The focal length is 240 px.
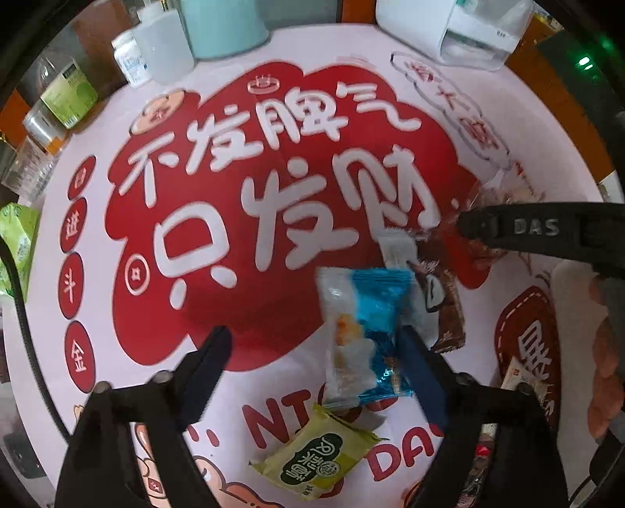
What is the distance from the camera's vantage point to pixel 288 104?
0.608 ft

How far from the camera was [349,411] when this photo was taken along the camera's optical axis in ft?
0.405

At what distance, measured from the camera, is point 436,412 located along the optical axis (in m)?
0.062

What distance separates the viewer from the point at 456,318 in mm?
126

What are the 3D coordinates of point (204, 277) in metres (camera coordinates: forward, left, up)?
(0.144, 0.068, -0.008)

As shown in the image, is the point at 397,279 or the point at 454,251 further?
the point at 454,251

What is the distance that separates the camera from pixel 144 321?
0.443 feet

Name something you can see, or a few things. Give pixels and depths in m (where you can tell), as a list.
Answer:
- yellow-green packet (320, 457): 0.100 m
- teal container (222, 27)
- white appliance (461, 27)
- brown bar (445, 308): 0.125 m
- green carton (15, 242)

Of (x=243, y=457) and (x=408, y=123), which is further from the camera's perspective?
(x=408, y=123)

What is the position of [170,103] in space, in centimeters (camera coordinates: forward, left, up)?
(19.4, 16.1, 18.5)

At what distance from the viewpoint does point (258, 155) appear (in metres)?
0.168

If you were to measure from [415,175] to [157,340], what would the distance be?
0.223 meters

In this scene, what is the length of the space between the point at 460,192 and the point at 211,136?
0.217 metres

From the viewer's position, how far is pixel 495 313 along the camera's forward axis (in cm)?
13.8

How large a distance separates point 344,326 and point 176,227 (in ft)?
0.435

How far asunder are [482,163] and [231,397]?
0.933ft

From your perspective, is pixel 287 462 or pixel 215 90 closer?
pixel 287 462

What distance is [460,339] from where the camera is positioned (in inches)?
4.95
